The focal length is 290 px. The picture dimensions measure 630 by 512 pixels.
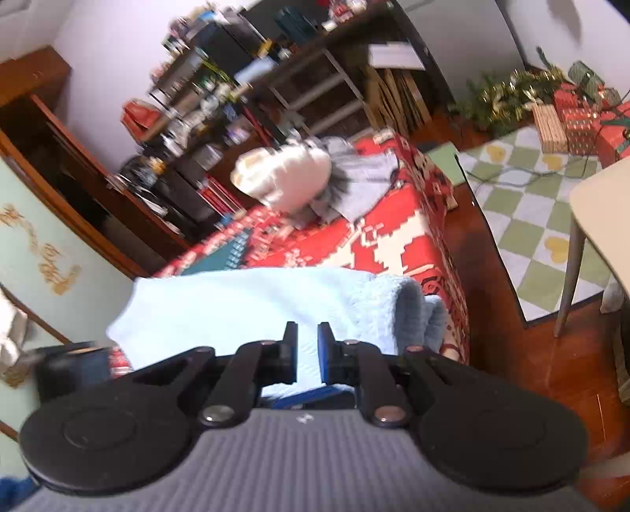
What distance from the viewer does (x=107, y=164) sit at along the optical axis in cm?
221.4

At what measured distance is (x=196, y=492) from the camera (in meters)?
0.033

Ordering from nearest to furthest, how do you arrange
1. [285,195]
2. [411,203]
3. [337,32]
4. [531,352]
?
1. [411,203]
2. [285,195]
3. [531,352]
4. [337,32]

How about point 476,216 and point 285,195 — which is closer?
point 285,195

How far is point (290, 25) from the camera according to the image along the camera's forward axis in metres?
1.155

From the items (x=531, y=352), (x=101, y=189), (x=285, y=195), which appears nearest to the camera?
(x=285, y=195)

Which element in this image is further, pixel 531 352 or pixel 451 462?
pixel 531 352

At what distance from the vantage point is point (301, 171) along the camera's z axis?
40.3cm

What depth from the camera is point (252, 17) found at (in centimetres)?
140.2

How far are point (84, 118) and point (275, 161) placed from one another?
9.100 ft

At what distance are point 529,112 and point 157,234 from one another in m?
2.741

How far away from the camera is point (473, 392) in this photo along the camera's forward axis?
5.6cm

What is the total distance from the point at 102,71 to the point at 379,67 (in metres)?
2.192

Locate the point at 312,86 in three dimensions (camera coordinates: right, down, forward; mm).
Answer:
(30, -1092, 1626)

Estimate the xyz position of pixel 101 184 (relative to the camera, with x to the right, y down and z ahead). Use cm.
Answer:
(-185.9, -66.7, 208.7)

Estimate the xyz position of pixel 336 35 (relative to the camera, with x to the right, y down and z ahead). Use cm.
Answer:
(14.8, -111.8, 114.7)

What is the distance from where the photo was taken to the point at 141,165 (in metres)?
2.027

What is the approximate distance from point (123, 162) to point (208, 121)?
1.201 meters

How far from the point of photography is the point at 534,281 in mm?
586

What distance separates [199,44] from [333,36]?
773 mm

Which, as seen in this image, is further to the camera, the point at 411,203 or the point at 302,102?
the point at 302,102

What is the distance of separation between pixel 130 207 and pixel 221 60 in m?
1.545

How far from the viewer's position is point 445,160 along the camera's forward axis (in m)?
1.112
